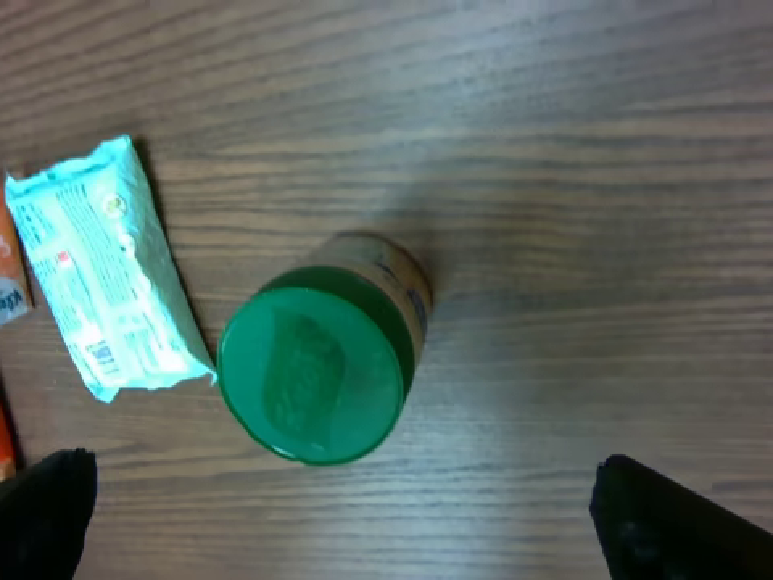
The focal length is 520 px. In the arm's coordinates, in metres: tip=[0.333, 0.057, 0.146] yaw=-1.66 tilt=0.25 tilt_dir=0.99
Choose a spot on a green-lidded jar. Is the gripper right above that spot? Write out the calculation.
Green-lidded jar: at (321, 345)
Going straight down, the gripper lands at: (404, 319)
Gap right in the picture: about -0.024 m
Gap up in the picture: about -0.007 m
Picture right, in the arm's axes = (cos(yaw), sin(yaw)) = (cos(-1.66), sin(-1.66)) = (-0.089, -0.996)
Picture up, in the arm's axes = (-sin(yaw), cos(yaw)) = (0.996, -0.089)
Move = gap right * picture right + gap up * picture up = -0.024 * (-0.089, -0.996) + (-0.007) * (0.996, -0.089) = (-0.005, 0.025) m
New position = tip + move = (0.333, 0.057) + (-0.005, 0.025) = (0.328, 0.082) m
Length of the move = sqrt((-0.005)^2 + 0.025^2) = 0.025 m
Lined up (within 0.02 m)? 0.025 >= 0.02, so no
